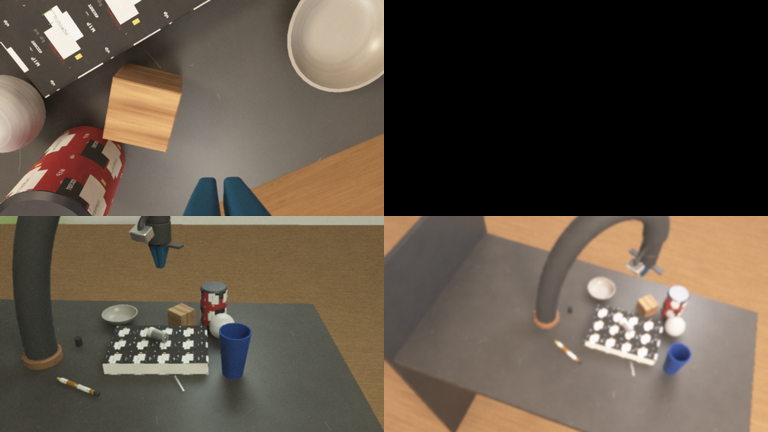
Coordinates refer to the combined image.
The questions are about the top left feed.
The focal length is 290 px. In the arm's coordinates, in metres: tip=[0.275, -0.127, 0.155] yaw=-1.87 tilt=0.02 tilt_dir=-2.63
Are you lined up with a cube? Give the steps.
Cube: at (142, 106)
Spot straight below the gripper: (200, 78)
Offset right in the image ≈ -0.047 m
Offset up in the image ≈ -0.006 m
Image right, in the arm's axes = (cos(yaw), sin(yaw)) = (cos(-1.87), sin(-1.87)) = (-0.295, -0.956)
Image up, in the arm's axes = (-sin(yaw), cos(yaw)) = (0.956, -0.295)
Move = offset right × image right + offset up × image up = -0.047 × (-0.295, -0.956) + (-0.006) × (0.956, -0.295) = (0.008, 0.047) m
Target = tip + move = (0.275, -0.127) + (0.008, 0.047) = (0.283, -0.080) m
Length of the move = √(0.008² + 0.047²) = 0.048 m
Lined up (within 0.02 m)? 0.048 ≥ 0.02, so no
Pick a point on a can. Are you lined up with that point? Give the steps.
Can: at (70, 177)
Spot straight below the gripper: (200, 78)
Offset right in the image ≈ -0.099 m
Offset up in the image ≈ -0.047 m
Image right, in the arm's axes = (cos(yaw), sin(yaw)) = (cos(-1.87), sin(-1.87)) = (-0.295, -0.956)
Image up, in the arm's axes = (-sin(yaw), cos(yaw)) = (0.956, -0.295)
Move = offset right × image right + offset up × image up = -0.099 × (-0.295, -0.956) + (-0.047) × (0.956, -0.295) = (-0.016, 0.109) m
Target = tip + move = (0.275, -0.127) + (-0.016, 0.109) = (0.259, -0.018) m
Length of the move = √((-0.016)² + 0.109²) = 0.110 m
Lined up (within 0.02 m)? 0.110 ≥ 0.02, so no
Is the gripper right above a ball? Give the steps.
Ball: at (19, 113)
Spot straight below the gripper: (200, 78)
Offset right in the image ≈ -0.146 m
Offset up in the image ≈ -0.009 m
Image right, in the arm's axes = (cos(yaw), sin(yaw)) = (cos(-1.87), sin(-1.87)) = (-0.295, -0.956)
Image up, in the arm's axes = (-sin(yaw), cos(yaw)) = (0.956, -0.295)
Move = offset right × image right + offset up × image up = -0.146 × (-0.295, -0.956) + (-0.009) × (0.956, -0.295) = (0.034, 0.142) m
Target = tip + move = (0.275, -0.127) + (0.034, 0.142) = (0.309, 0.015) m
Length of the move = √(0.034² + 0.142²) = 0.146 m
Lined up (within 0.02 m)? 0.146 ≥ 0.02, so no
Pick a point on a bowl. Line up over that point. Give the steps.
Bowl: at (337, 42)
Spot straight below the gripper: (200, 78)
Offset right in the image ≈ 0.125 m
Offset up in the image ≈ 0.030 m
Image right, in the arm's axes = (cos(yaw), sin(yaw)) = (cos(-1.87), sin(-1.87)) = (-0.295, -0.956)
Image up, in the arm's axes = (-sin(yaw), cos(yaw)) = (0.956, -0.295)
Move = offset right × image right + offset up × image up = 0.125 × (-0.295, -0.956) + 0.030 × (0.956, -0.295) = (-0.008, -0.128) m
Target = tip + move = (0.275, -0.127) + (-0.008, -0.128) = (0.267, -0.255) m
Length of the move = √((-0.008)² + (-0.128)²) = 0.128 m
Lined up already (within 0.02 m)? 0.128 ≥ 0.02, so no
